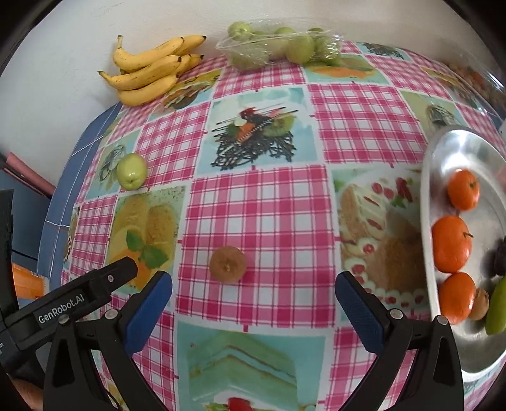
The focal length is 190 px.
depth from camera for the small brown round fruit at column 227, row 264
12.0 centimeters.

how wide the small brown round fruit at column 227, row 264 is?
2.4 centimeters.

